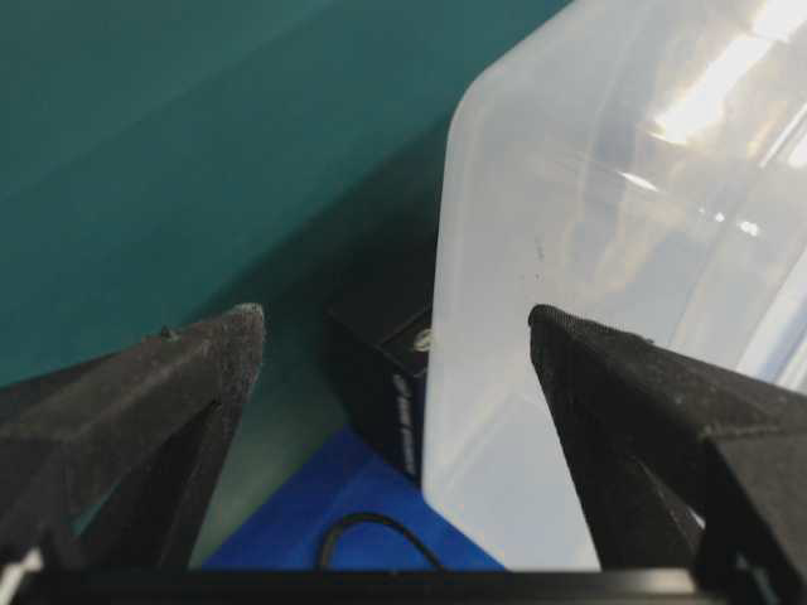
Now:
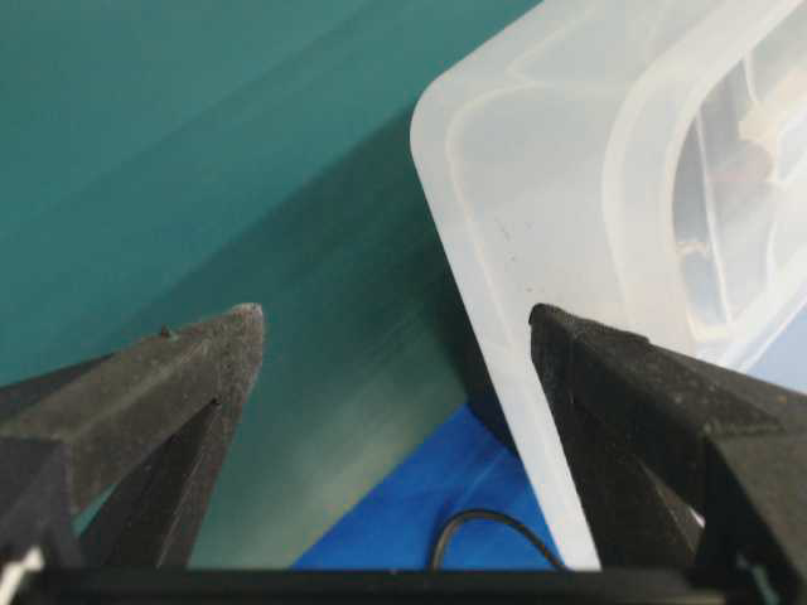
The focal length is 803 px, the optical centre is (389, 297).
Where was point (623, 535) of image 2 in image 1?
on the gripper
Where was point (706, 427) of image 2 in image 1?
on the gripper
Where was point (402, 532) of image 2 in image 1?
[296, 537]
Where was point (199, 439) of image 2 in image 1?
on the gripper
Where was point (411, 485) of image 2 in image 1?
[303, 497]
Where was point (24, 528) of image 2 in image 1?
on the gripper
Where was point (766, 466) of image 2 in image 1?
on the gripper
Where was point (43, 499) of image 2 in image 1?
on the gripper
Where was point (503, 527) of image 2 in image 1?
[385, 527]
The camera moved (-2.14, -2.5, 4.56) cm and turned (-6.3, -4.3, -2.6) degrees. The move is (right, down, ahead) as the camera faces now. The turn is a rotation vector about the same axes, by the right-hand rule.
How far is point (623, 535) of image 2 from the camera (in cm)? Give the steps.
Match in image 1: it moves with the camera, so can't triangulate
Depth by eye ≈ 12.4 cm
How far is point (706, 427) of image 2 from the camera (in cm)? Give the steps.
Match in image 1: it moves with the camera, so can't triangulate
Depth by eye ≈ 9.5 cm
